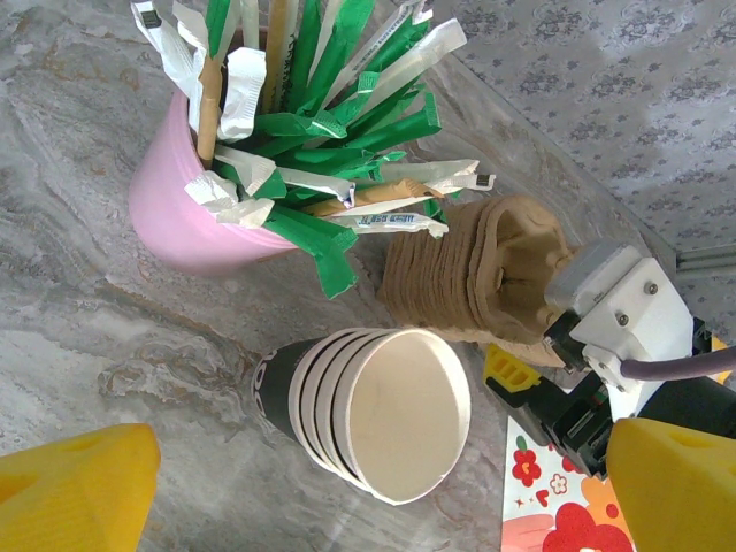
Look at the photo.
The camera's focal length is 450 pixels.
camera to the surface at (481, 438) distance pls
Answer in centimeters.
Around 48.7 cm.
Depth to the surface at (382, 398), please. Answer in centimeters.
The camera is 31.5 cm from the surface at (382, 398).
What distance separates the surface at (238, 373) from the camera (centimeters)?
It's about 34.6 cm away.
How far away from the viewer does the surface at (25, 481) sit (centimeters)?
7.0 cm from the camera.
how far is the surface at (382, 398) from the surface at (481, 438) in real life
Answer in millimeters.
That's roughly 224 mm.
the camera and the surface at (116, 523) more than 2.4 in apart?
Yes
